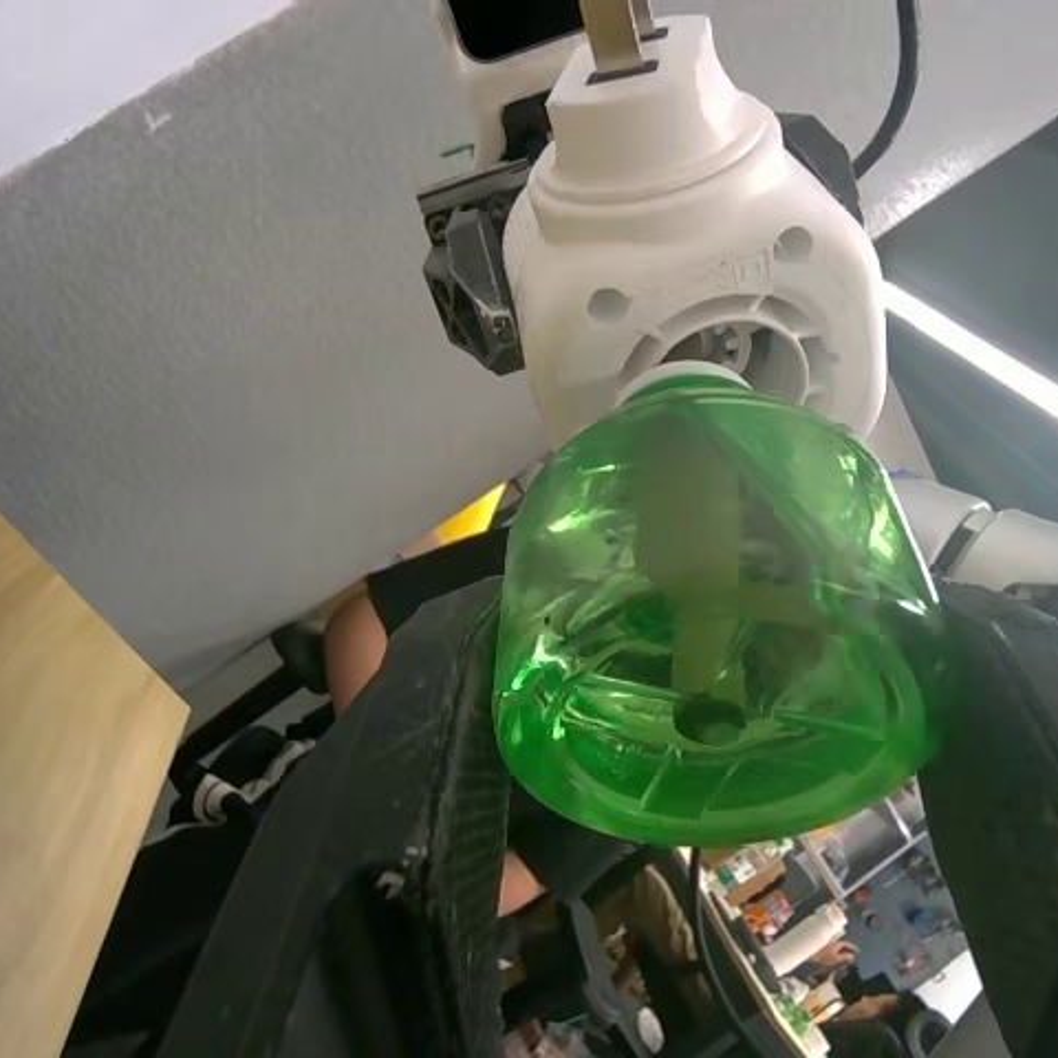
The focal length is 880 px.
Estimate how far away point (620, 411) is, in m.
0.096
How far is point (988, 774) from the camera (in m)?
0.074
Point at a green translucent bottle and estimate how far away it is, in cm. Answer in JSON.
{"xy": [724, 651], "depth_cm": 7.7}
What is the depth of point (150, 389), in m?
0.683
